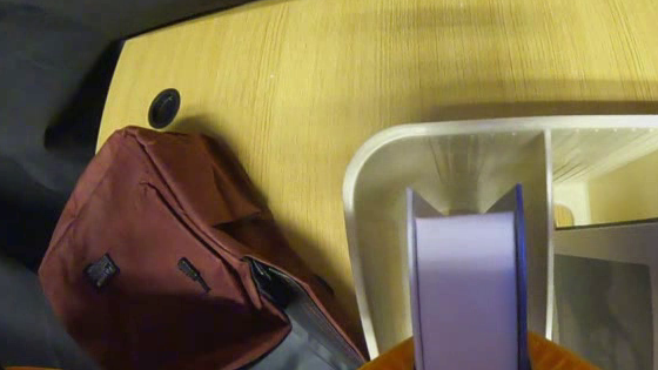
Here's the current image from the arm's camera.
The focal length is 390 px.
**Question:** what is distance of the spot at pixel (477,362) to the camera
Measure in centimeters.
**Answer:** The depth of the spot at pixel (477,362) is 9.6cm.

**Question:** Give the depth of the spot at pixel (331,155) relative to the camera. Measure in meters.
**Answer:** The camera is separated from the spot at pixel (331,155) by 0.364m.

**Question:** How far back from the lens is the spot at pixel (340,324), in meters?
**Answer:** The depth of the spot at pixel (340,324) is 0.274m.

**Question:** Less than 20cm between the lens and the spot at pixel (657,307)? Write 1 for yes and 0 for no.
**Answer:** 1

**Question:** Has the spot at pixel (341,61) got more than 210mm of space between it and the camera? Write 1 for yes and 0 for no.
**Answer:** 1

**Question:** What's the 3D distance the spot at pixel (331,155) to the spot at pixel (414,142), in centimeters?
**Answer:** A string stretched from the spot at pixel (331,155) to the spot at pixel (414,142) would measure 20.8cm.

